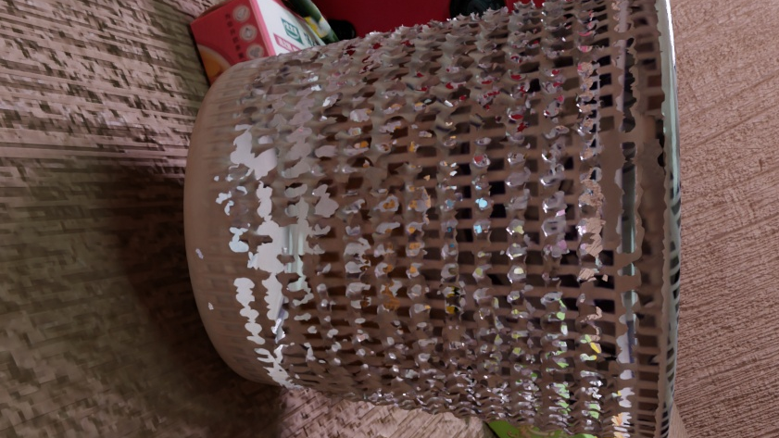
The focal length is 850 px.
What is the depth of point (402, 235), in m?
0.490
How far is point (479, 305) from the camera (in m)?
0.706
